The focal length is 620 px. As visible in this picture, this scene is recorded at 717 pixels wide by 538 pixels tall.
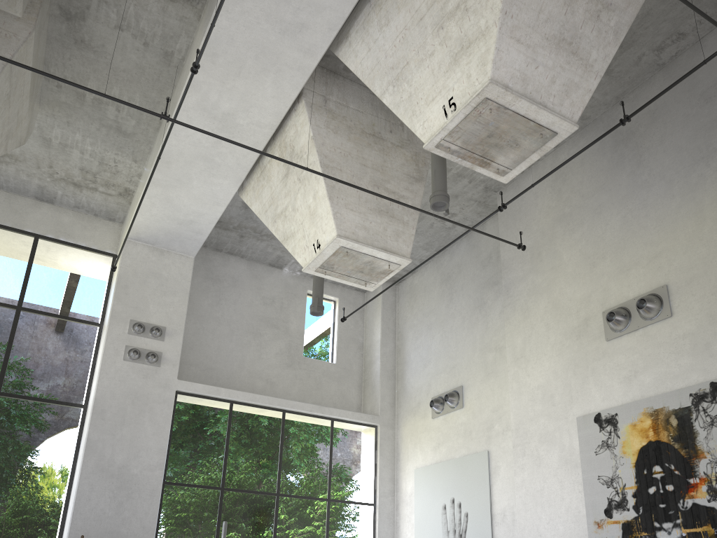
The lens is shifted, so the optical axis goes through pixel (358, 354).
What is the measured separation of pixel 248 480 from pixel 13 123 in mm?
22334

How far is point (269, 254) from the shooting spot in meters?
14.1

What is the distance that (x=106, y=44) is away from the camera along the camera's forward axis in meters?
8.76

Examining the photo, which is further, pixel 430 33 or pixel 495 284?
pixel 495 284

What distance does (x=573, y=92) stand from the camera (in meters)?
6.21

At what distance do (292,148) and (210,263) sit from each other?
5453mm

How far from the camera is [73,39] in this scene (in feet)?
28.5

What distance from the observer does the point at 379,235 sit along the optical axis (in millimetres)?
8571

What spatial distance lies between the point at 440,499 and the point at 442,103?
787 cm

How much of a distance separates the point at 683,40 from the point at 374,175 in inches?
180

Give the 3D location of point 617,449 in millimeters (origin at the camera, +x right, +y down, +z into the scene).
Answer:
(3449, 1263, 8199)

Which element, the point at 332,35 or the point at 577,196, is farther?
the point at 577,196

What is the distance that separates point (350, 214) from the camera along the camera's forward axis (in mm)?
8432

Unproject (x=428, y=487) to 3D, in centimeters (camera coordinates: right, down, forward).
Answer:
(141, 270, 1246)

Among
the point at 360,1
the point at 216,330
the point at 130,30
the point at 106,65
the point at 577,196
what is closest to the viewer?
the point at 360,1

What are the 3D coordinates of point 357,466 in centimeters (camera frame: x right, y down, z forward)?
(-7, 749, 4130)

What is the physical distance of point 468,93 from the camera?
610cm

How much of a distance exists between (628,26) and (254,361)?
9661 millimetres

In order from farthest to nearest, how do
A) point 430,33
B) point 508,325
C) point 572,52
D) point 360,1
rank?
point 508,325
point 360,1
point 430,33
point 572,52

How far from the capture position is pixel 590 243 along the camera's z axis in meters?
9.38

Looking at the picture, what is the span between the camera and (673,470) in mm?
7432

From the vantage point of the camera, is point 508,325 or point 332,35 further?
point 508,325

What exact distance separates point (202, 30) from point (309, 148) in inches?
77.4
